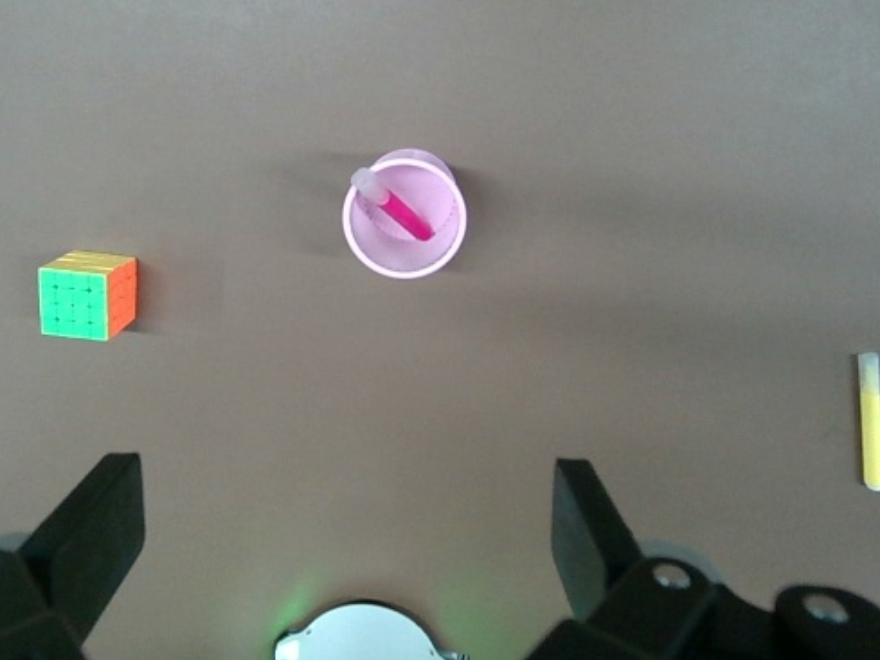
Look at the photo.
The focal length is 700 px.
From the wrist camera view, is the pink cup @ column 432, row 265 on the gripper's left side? no
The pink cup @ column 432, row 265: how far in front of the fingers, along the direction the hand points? About 35.5 cm, forward only.
